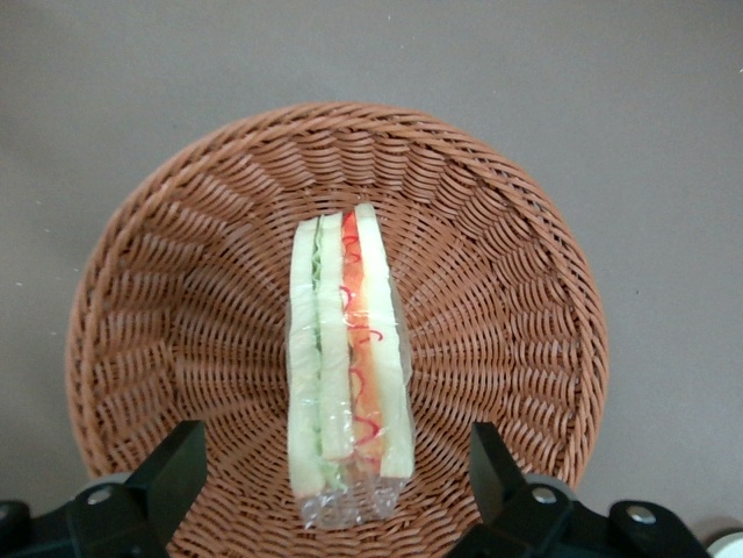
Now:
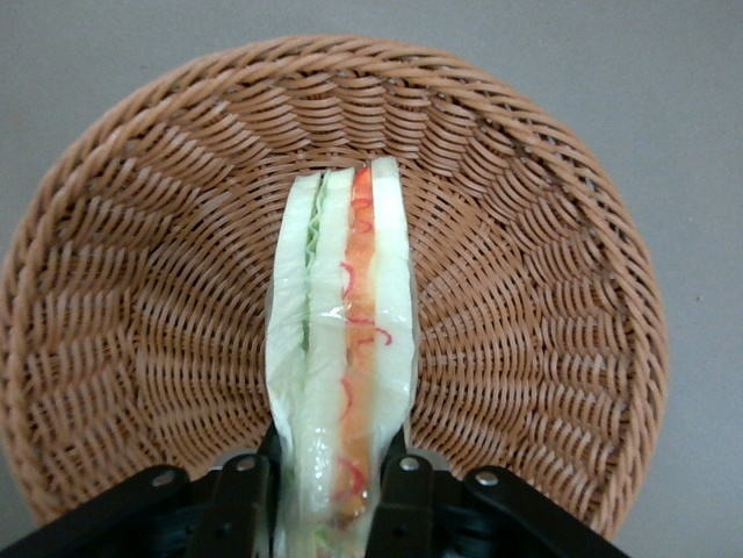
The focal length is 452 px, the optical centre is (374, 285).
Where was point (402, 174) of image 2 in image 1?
[389, 205]
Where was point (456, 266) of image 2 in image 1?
[437, 275]
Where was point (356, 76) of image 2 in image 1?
[351, 131]
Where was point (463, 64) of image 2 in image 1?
[433, 120]
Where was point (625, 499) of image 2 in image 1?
[582, 453]
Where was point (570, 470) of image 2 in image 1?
[540, 437]
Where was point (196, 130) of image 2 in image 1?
[226, 177]
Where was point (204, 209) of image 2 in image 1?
[230, 239]
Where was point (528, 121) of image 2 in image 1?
[486, 160]
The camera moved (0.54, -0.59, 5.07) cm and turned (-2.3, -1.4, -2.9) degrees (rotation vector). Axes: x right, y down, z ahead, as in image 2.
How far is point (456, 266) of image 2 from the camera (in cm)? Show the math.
In image 1: (437, 275)
Lens distortion: small
Corrected for the turn = (437, 275) rotated by (2.3, 1.4, 2.9) degrees = (449, 260)
Disparity in x = 449 − 456 = -7 px, too small to triangulate
Depth ≈ 22.9 cm
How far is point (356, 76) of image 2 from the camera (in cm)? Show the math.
In image 1: (351, 131)
Lens distortion: small
Corrected for the turn = (351, 131) rotated by (2.3, 1.4, 2.9) degrees = (370, 110)
Disparity in y = 110 − 76 = 34 px
Pixels from centre = 110 − 285 = -175 px
Depth = (focal length × move down − pixels from centre × move ahead) / disparity = (452 × (-0.59) − (-175) × 5.07) / 34 = (-266.68 − (-887.25)) / 34 = 620.57 / 34 = 18.3 cm
